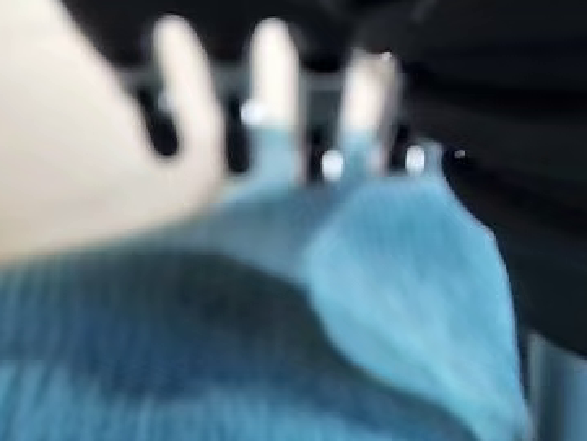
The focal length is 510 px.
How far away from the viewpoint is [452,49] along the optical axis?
2.62 inches

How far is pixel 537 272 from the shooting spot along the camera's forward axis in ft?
0.272

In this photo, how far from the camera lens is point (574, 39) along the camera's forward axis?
2.22 inches

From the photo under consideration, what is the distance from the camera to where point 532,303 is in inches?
3.43

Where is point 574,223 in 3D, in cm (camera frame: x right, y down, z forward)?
(3.9, 0.1, 7.0)

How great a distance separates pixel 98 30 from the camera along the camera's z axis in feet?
0.361

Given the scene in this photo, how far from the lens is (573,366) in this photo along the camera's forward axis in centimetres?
9.0

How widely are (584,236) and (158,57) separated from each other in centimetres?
10.0

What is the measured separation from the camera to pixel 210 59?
0.123m

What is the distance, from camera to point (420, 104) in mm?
74

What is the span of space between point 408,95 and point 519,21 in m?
0.020

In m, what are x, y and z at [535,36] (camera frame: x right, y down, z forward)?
(0.027, -0.020, 0.059)

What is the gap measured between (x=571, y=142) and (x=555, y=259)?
0.075 feet

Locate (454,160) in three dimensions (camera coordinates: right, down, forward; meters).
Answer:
(0.026, -0.010, 0.084)

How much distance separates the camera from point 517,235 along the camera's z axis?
0.075m
